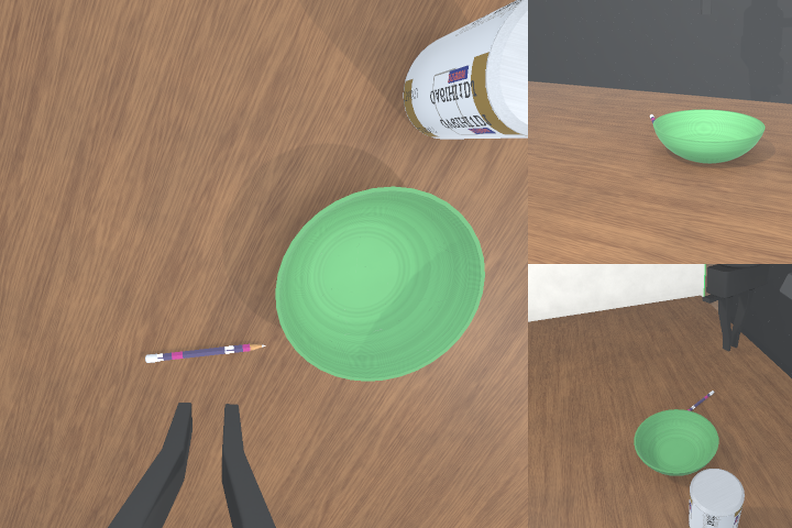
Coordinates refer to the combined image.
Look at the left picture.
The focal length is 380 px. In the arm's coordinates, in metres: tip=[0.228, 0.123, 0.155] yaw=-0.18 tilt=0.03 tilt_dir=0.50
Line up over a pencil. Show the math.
Pencil: pixel (201, 352)
Going straight down, the gripper lands at: (221, 265)
Error right in the picture: about -0.017 m
Error up in the picture: about -0.084 m
Picture right, in the arm's axes = (cos(yaw), sin(yaw)) = (cos(-0.18), sin(-0.18)) = (0.984, -0.179)
Picture up, in the arm's axes = (-sin(yaw), cos(yaw)) = (0.179, 0.984)
Move = error right * picture right + error up * picture up = -0.017 * (0.984, -0.179) + (-0.084) * (0.179, 0.984) = (-0.032, -0.080) m
Target = tip + move = (0.228, 0.123) + (-0.032, -0.080) = (0.196, 0.043) m
Distance to move = sqrt((-0.032)^2 + (-0.080)^2) = 0.086 m
Lined up before moving (within 0.02 m)? 0.086 >= 0.02, so no
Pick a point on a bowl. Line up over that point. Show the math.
Bowl: pixel (379, 284)
Going straight down, the gripper lands at: (221, 265)
Error right in the picture: about 0.143 m
Error up in the picture: about -0.013 m
Picture right, in the arm's axes = (cos(yaw), sin(yaw)) = (cos(-0.18), sin(-0.18)) = (0.984, -0.179)
Picture up, in the arm's axes = (-sin(yaw), cos(yaw)) = (0.179, 0.984)
Move = error right * picture right + error up * picture up = 0.143 * (0.984, -0.179) + (-0.013) * (0.179, 0.984) = (0.138, -0.038) m
Target = tip + move = (0.228, 0.123) + (0.138, -0.038) = (0.366, 0.085) m
Distance to move = sqrt(0.138^2 + (-0.038)^2) = 0.143 m
Lined up before moving (within 0.02 m)? 0.143 >= 0.02, so no
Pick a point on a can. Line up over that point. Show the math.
Can: pixel (504, 75)
Going straight down, the gripper lands at: (221, 265)
Error right in the picture: about 0.145 m
Error up in the picture: about 0.141 m
Picture right, in the arm's axes = (cos(yaw), sin(yaw)) = (cos(-0.18), sin(-0.18)) = (0.984, -0.179)
Picture up, in the arm's axes = (-sin(yaw), cos(yaw)) = (0.179, 0.984)
Move = error right * picture right + error up * picture up = 0.145 * (0.984, -0.179) + 0.141 * (0.179, 0.984) = (0.168, 0.113) m
Target = tip + move = (0.228, 0.123) + (0.168, 0.113) = (0.396, 0.236) m
Distance to move = sqrt(0.168^2 + 0.113^2) = 0.202 m
Lined up before moving (within 0.02 m)? 0.202 >= 0.02, so no
